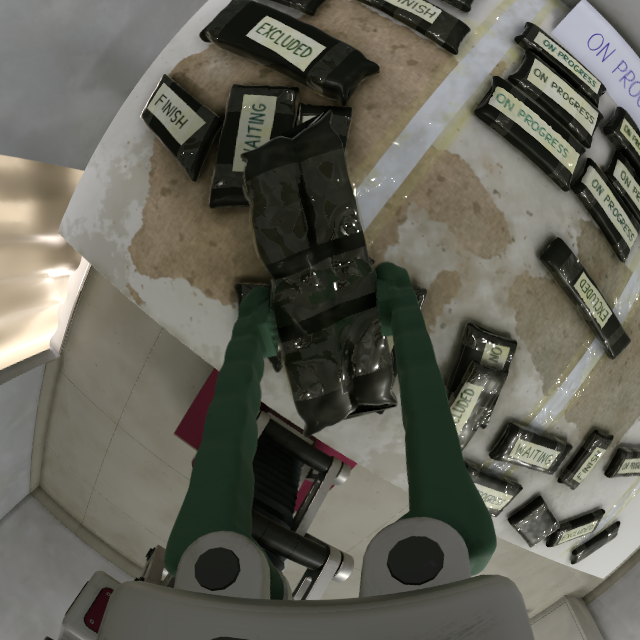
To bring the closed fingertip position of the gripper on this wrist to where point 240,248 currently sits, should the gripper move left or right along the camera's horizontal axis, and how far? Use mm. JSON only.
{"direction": "left", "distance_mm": 72}

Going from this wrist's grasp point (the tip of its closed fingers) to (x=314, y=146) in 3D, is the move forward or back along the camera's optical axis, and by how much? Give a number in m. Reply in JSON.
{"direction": "back", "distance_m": 0.031}

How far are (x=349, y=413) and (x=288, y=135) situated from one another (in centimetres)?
15.3

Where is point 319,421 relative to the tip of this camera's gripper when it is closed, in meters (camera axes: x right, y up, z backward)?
(-0.003, -0.065, 0.008)

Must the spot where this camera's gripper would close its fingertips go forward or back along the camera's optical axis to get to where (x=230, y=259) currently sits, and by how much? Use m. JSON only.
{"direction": "forward", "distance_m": 0.105}

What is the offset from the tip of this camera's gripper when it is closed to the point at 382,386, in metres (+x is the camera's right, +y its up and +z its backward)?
(0.030, -0.047, 0.006)

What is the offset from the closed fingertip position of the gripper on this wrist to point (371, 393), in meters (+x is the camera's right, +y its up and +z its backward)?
(0.024, -0.051, 0.005)

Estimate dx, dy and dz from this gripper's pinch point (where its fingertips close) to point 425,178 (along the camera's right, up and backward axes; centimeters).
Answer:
(8.7, 10.9, -7.9)

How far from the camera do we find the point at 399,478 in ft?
1.043

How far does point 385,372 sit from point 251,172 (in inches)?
4.72

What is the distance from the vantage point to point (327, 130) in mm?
140

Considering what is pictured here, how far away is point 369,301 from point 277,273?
0.046 metres

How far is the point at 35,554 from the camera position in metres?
1.047

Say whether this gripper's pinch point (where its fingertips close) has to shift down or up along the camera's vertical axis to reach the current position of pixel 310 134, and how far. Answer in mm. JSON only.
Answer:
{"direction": "up", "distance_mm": 77}

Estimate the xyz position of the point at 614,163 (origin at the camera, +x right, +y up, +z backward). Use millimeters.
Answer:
(310, 165, -217)

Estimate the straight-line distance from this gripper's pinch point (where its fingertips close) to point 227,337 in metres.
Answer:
0.153

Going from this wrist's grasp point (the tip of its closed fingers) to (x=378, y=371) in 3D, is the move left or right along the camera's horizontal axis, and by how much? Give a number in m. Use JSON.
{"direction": "right", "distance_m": 0.027}

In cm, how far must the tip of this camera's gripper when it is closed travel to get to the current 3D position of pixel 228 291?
14.1

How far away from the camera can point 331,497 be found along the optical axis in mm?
1218

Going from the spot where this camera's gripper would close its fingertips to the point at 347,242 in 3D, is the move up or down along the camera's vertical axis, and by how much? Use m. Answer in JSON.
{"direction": "up", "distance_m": 0.025}
